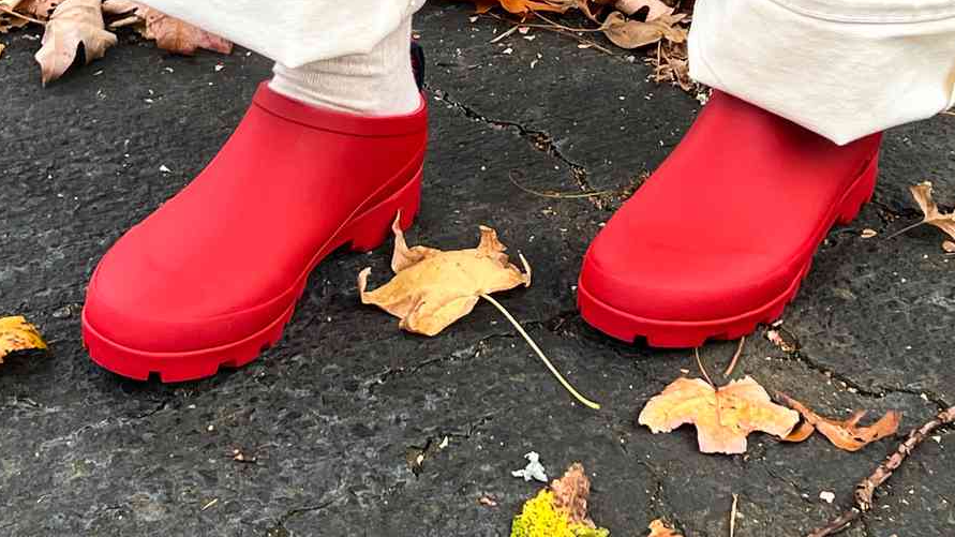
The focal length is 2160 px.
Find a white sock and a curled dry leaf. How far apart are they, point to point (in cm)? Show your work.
White sock: at (358, 79), depth ≈ 136.5 cm
Curled dry leaf: at (442, 282), depth ≈ 139.9 cm
Offset in the image plane ≈ 14.2 cm
Depth offset = 139.9 - 136.5 = 3.4 cm
Total distance = √(offset in the image plane² + depth offset²) = √(14.2² + 3.4²) = 14.6 cm
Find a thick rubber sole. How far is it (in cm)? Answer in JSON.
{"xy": [259, 338], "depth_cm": 133.3}
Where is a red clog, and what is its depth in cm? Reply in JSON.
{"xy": [250, 238], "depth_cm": 133.7}
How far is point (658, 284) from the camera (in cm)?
133.3
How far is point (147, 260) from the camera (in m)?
1.32
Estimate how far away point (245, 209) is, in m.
1.35
